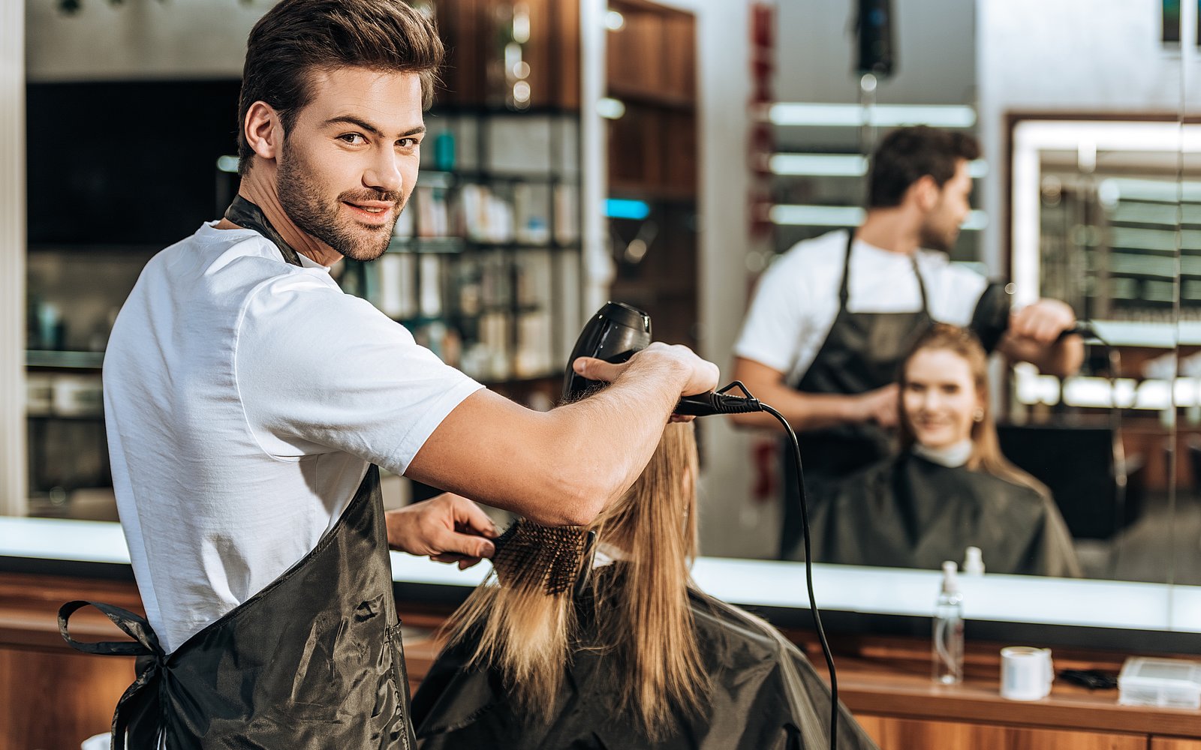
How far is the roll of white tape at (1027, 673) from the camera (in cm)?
292.3
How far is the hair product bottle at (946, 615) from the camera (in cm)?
303.5
